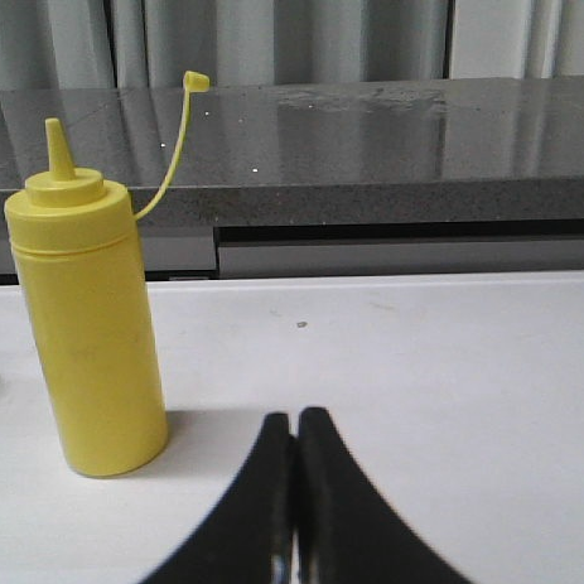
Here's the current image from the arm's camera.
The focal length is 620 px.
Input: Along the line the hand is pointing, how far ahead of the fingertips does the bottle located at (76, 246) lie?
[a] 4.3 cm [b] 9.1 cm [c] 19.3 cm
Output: [c]
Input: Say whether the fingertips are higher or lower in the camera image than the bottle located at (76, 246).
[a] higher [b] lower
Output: [b]
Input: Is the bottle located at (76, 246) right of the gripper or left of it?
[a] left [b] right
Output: [a]
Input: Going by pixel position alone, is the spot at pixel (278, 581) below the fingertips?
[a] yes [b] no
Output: [a]
